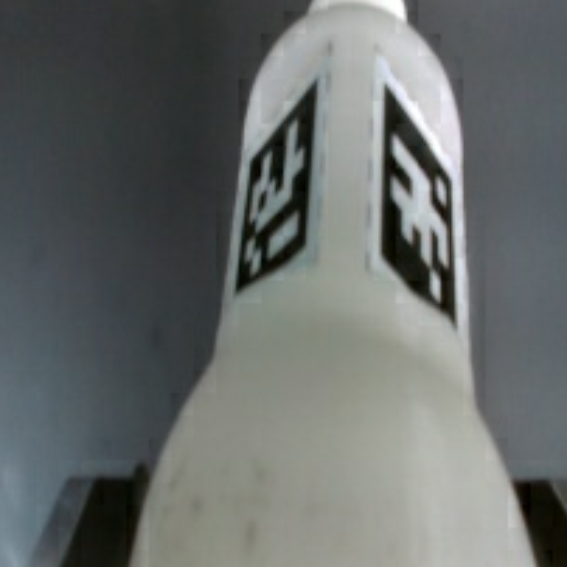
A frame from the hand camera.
Camera distance of pixel (65,296)? Reply in plain English. About 0.195 metres.
Give an estimate of the distance between pixel (512,301) and pixel (35,217). Reply in plain English. They're about 0.222 metres apart.
Not the pixel distance, the real one: how far is pixel (65,296) from pixel (102,366)? Reply in plain English. 0.023 metres
How far away from the viewer does pixel (548,338) sit? Reply in plain English. The depth is 0.229 metres.
Give the depth of pixel (102,366) relative to the camera. Reply in plain English. 0.203 metres, roughly.
Give me the range from the camera to pixel (136,453). Reply in plain English. Around 0.214 metres.
Range to pixel (35,217)? Reply in plain English. 0.186 metres.
